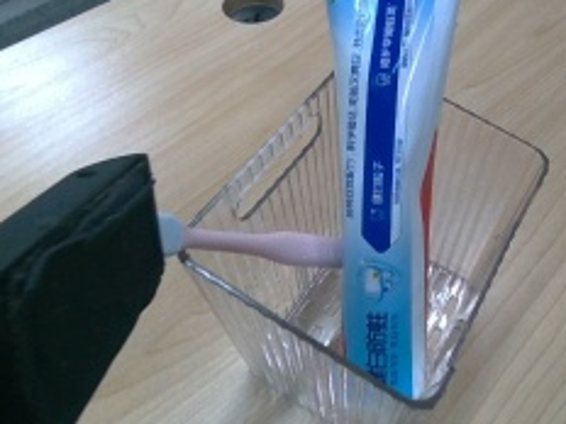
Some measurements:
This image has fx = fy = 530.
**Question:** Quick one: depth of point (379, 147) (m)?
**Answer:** Approximately 0.181 m.

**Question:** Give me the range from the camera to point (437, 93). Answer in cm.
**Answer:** Approximately 17.9 cm.

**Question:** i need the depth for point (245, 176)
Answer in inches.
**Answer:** Approximately 7.4 in.

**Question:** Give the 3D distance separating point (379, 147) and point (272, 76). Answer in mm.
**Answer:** Approximately 214 mm.

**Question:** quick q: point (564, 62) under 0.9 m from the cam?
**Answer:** Yes.

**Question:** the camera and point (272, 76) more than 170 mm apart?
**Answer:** Yes.

